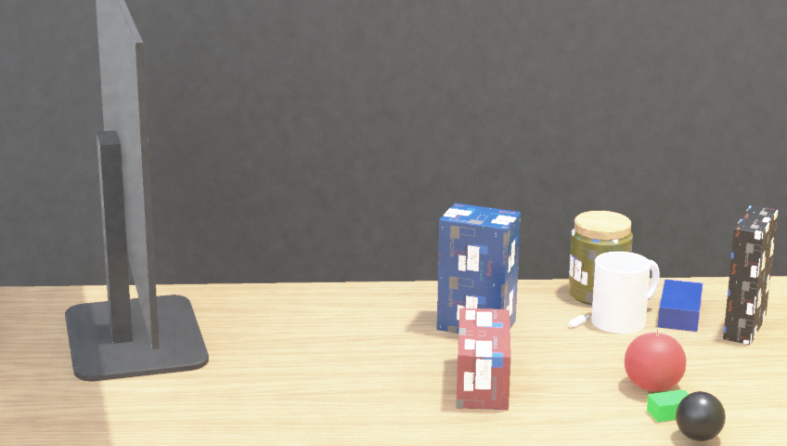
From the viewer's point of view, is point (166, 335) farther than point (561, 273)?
No

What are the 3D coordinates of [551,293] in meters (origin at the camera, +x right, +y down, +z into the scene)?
(0.225, 0.099, 2.106)

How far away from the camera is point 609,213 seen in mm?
2084

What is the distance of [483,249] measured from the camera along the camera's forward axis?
192.3cm

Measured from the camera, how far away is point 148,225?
63.06 inches

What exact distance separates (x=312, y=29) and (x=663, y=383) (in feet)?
2.64

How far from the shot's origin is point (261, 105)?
90.38 inches

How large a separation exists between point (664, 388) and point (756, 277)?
0.729 ft

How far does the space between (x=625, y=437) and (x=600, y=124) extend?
2.411 ft

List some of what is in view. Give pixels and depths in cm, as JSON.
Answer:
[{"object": "box", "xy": [477, 262], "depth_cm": 193.3}, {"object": "monitor", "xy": [128, 232], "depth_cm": 184.8}]

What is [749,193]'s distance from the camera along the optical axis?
7.859 feet

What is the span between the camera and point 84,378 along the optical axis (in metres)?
1.84

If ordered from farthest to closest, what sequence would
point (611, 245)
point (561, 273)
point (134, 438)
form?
1. point (561, 273)
2. point (611, 245)
3. point (134, 438)

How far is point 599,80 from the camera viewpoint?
2311 mm

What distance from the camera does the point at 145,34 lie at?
88.38 inches

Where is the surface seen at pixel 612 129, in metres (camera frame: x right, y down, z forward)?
(0.345, -0.147, 2.342)

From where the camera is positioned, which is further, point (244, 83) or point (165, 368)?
point (244, 83)

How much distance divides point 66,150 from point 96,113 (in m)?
0.08
